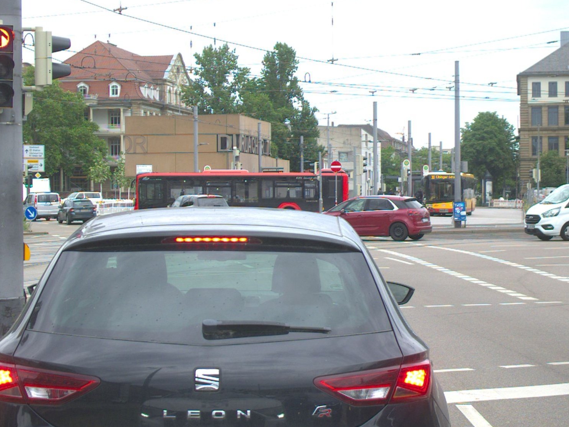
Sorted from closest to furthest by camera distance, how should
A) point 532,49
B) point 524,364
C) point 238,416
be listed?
point 238,416 → point 524,364 → point 532,49

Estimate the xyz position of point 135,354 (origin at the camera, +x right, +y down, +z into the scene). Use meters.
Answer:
(-0.49, 0.46, 4.35)

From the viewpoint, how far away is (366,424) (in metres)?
4.26

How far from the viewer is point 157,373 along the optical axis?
163 inches

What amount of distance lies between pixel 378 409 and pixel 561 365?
330 inches

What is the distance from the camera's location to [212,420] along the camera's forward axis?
4236mm

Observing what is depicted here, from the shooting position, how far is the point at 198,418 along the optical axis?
164 inches

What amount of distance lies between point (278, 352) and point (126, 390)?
0.50 m

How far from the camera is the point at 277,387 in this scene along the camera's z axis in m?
4.25

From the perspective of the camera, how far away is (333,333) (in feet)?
14.9

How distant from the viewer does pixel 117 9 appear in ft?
89.9

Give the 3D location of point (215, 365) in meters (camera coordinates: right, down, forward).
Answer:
(-0.23, 0.49, 4.29)

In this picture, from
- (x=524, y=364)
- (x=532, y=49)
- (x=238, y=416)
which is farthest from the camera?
(x=532, y=49)

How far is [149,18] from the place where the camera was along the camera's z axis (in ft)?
94.1

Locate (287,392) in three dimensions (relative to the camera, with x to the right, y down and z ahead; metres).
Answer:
(0.01, 0.58, 4.26)

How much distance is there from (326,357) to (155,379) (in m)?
0.57

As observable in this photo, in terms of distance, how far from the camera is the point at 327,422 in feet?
13.8

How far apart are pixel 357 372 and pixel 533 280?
21.1m

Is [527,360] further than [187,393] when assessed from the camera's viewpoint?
Yes

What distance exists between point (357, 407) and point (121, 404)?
0.76 metres

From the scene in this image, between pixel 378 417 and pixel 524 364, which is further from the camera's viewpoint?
pixel 524 364

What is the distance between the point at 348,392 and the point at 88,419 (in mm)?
835

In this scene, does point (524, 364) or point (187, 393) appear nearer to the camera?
point (187, 393)
